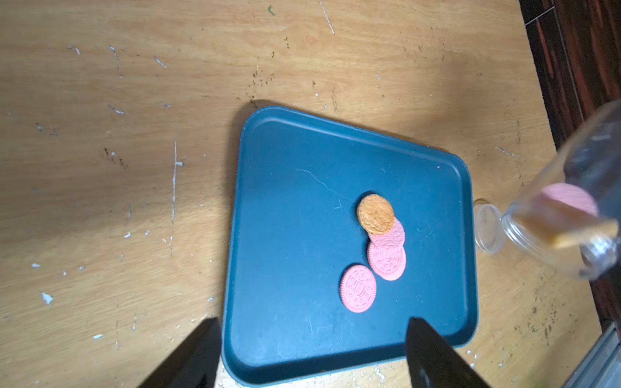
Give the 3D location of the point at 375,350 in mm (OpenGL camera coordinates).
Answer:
(66, -149, -254)

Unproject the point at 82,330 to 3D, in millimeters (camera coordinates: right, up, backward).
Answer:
(-152, -85, -165)

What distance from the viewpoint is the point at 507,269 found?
373 mm

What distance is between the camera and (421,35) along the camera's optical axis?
0.352 meters

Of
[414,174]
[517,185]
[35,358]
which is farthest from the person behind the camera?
[517,185]

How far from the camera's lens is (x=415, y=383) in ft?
0.285

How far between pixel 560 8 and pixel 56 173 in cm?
78.1

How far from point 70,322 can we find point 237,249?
0.113m

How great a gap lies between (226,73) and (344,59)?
13.8cm

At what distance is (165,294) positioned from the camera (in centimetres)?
18.7

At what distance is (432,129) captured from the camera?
0.337 meters

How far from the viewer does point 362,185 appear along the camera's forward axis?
27.3cm

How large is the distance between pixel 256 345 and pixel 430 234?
0.230 m

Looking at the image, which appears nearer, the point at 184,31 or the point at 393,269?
the point at 184,31

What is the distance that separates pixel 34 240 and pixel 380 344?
29.5cm

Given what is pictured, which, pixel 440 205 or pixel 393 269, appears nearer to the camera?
pixel 393 269

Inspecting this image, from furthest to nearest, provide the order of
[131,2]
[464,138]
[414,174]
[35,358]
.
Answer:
[464,138]
[414,174]
[131,2]
[35,358]

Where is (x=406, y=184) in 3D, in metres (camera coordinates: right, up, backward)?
(0.116, 0.011, -0.301)

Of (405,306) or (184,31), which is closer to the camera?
(184,31)

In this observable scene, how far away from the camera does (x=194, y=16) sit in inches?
8.65

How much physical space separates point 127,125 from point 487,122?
47.4cm

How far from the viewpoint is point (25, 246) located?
0.158m

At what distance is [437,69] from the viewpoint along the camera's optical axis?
35.8 cm
